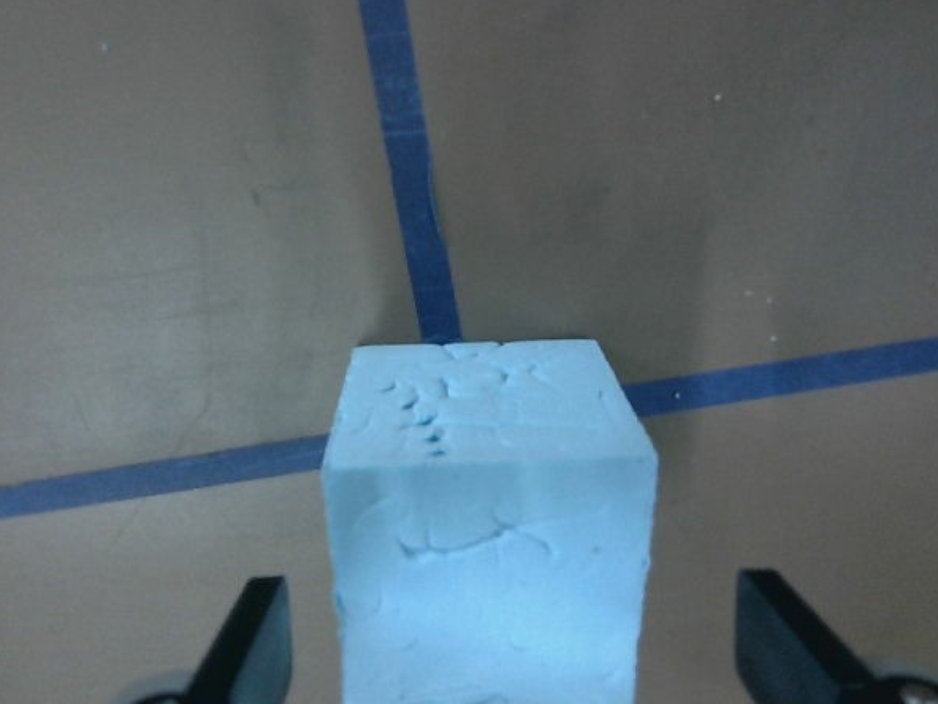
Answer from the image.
<question>Move the jaws to point at the block at (490,531): how far each way? [cm]</question>
<answer>Left by 0.5 cm; up by 2.3 cm</answer>
